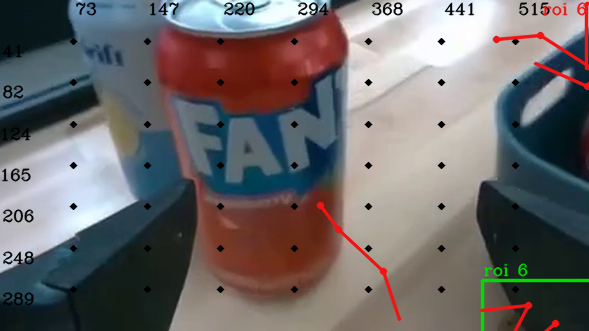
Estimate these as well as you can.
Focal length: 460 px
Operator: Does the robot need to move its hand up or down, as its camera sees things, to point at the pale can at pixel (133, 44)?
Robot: up
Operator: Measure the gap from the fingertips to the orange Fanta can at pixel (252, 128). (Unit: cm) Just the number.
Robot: 4.1
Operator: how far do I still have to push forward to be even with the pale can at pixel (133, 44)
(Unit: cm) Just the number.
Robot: 8.2
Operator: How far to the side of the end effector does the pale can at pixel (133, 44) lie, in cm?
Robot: 7.5 to the left
